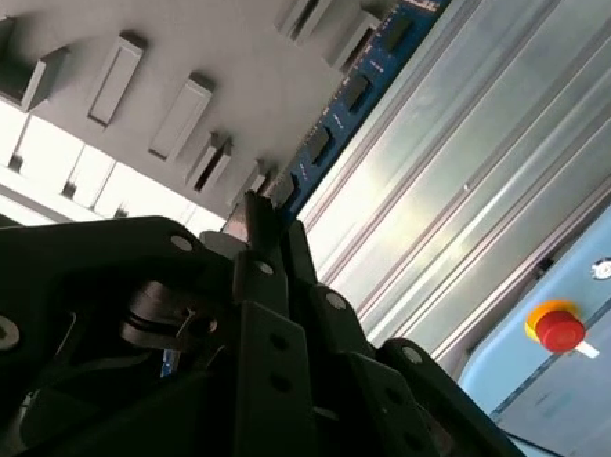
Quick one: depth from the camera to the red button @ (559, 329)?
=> 37.0 centimetres, roughly.
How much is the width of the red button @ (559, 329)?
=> About 2.8 centimetres.
